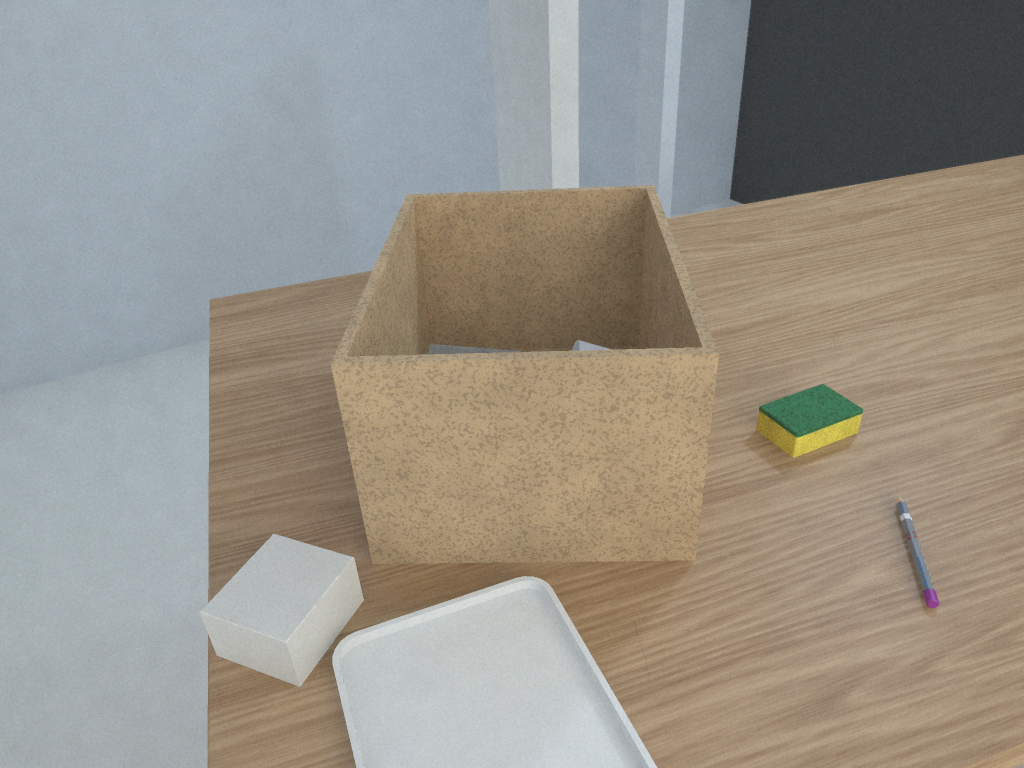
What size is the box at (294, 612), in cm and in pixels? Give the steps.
True size ≈ 9.9 cm
Opposite edges: (238, 571), (333, 641)
Apparent size = √((333 - 238)² + (641 - 571)²) = 118 px
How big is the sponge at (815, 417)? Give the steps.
True size ≈ 10.3 cm
Opposite edges: (765, 435), (854, 404)
Apparent size = √((854 - 765)² + (435 - 404)²) = 94 px
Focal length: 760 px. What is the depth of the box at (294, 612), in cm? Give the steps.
Depth = focal length · true size / apparent size = 760 · 9.9 / 118 = 63.8 cm
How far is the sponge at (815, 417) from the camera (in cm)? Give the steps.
Depth = focal length · true size / apparent size = 760 · 10.3 / 94 = 83.3 cm
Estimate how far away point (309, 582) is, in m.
0.623
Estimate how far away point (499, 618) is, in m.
0.647
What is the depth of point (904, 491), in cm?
75.9
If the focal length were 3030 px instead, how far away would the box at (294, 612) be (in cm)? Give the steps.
Depth = focal length · true size / apparent size = 3030 · 9.9 / 118 = 254.2 cm
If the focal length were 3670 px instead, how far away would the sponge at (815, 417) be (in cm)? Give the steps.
Depth = focal length · true size / apparent size = 3670 · 10.3 / 94 = 402.1 cm
